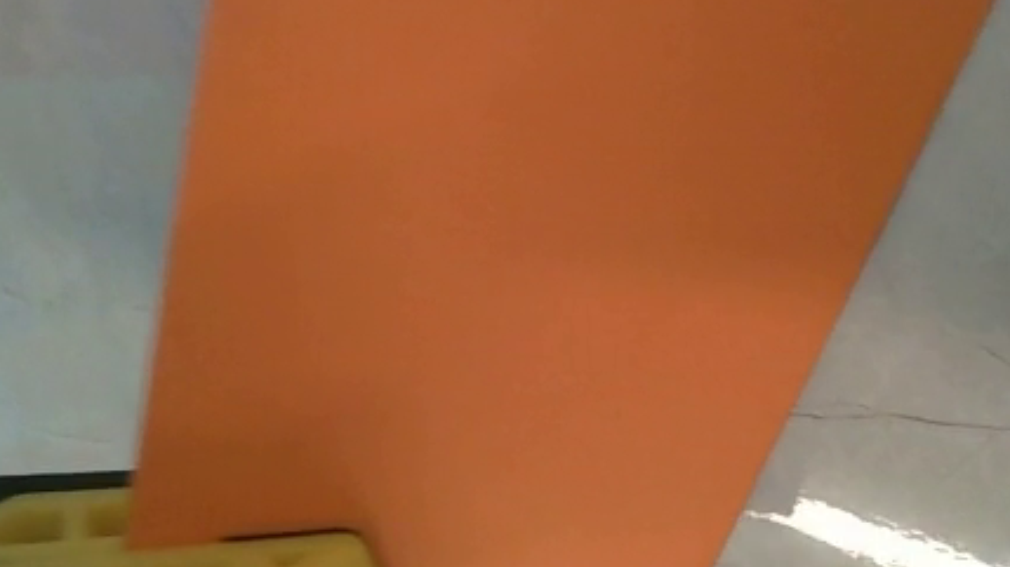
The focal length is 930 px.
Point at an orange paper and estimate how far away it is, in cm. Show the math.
Position in the image: (596, 19)
Opposite edges: (207, 38), (823, 339)
Span in the image = sqrt((823 - 207)**2 + (339 - 38)**2) = 686 px
True span ~ 9.4 cm
Distance = focal length * true span / span in the image = 930 * 9.4 / 686 = 12.7 cm
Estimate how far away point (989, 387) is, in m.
0.119
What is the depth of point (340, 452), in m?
0.147
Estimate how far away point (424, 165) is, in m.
0.129
